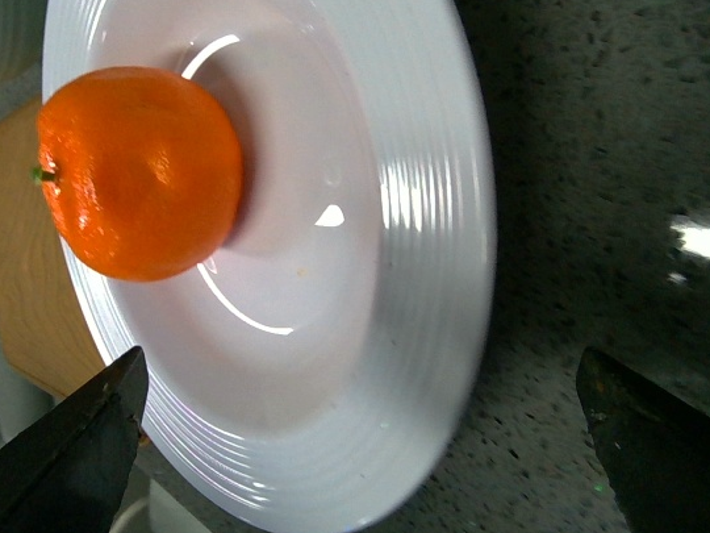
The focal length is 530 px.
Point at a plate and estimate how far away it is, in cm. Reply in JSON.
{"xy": [312, 354], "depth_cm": 16.9}
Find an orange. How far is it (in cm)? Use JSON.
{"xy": [142, 161], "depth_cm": 15.2}
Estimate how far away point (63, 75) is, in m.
0.216
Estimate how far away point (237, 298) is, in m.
0.201
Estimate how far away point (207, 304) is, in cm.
21.2
